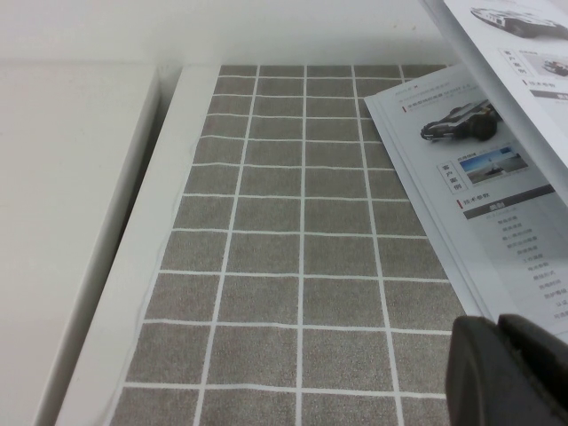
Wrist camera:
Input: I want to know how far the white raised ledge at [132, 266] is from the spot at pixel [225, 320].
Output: About 0.086 meters.
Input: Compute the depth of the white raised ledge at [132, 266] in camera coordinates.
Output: About 0.370 meters.
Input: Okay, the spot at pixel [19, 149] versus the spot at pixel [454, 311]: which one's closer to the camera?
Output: The spot at pixel [454, 311].
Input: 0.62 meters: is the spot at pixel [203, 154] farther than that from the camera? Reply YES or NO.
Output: NO.
